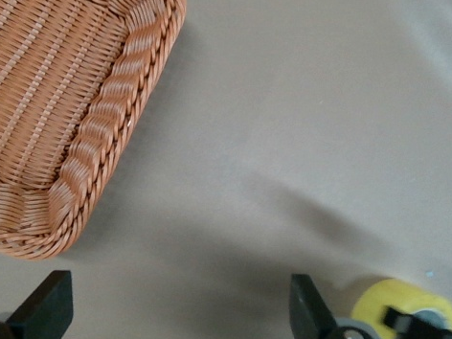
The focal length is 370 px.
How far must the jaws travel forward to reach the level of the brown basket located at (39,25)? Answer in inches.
around 6.5 inches
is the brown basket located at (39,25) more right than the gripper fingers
no
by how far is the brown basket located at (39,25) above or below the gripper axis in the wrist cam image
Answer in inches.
up 6.2 inches
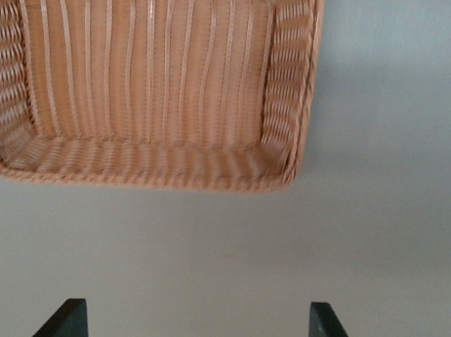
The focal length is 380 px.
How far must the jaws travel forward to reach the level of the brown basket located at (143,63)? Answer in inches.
around 11.0 inches
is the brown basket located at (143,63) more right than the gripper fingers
no
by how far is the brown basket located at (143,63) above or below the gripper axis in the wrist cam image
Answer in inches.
up 6.7 inches
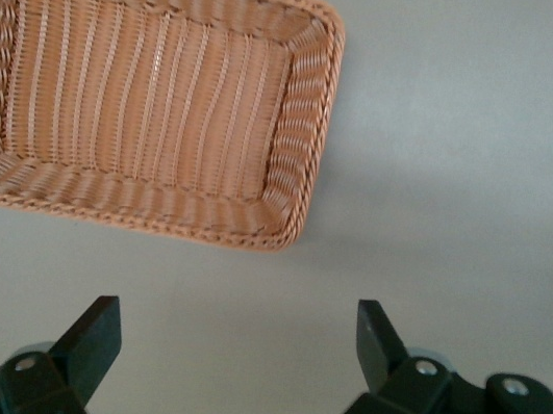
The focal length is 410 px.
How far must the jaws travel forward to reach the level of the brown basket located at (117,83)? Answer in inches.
around 10.1 inches
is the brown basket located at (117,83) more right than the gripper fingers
no
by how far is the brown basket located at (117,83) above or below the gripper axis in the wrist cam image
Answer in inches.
up 5.0 inches
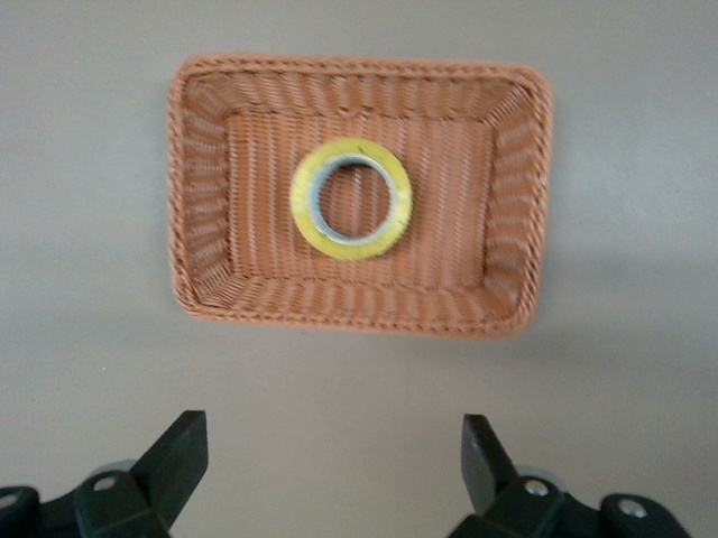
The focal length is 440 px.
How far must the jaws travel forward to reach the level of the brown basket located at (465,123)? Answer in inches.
around 11.5 inches
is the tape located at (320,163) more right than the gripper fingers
no
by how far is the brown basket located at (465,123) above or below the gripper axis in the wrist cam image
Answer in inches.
up 7.4 inches
